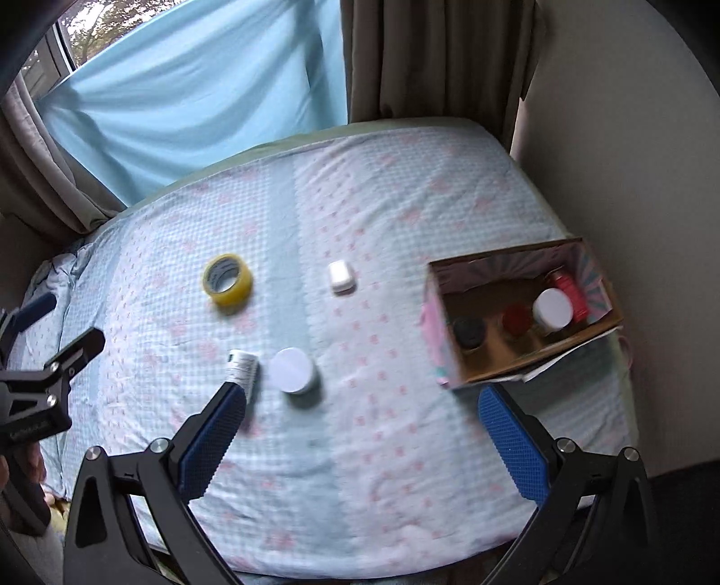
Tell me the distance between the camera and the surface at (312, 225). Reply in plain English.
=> I'd estimate 548 mm.
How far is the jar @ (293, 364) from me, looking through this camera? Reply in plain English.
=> Roughly 402 mm.
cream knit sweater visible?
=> no
